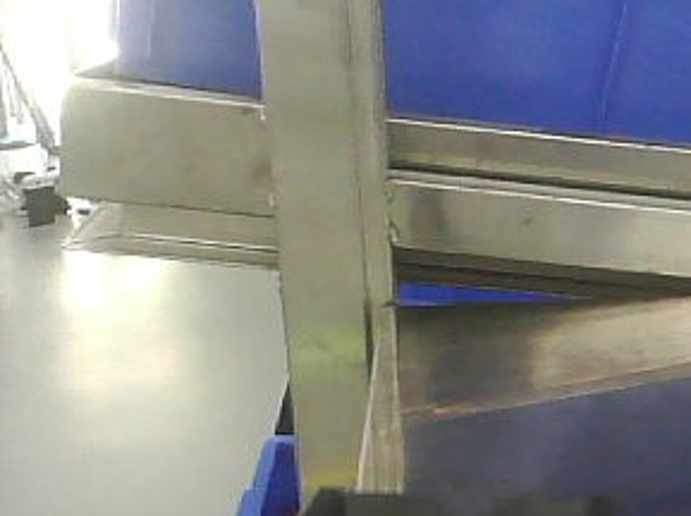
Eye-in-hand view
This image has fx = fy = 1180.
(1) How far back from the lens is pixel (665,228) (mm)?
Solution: 671 mm
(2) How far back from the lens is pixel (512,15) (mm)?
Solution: 744 mm
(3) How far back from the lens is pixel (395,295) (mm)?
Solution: 680 mm
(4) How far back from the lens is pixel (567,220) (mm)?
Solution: 666 mm
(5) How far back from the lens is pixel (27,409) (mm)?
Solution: 2377 mm
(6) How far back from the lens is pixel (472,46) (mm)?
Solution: 749 mm
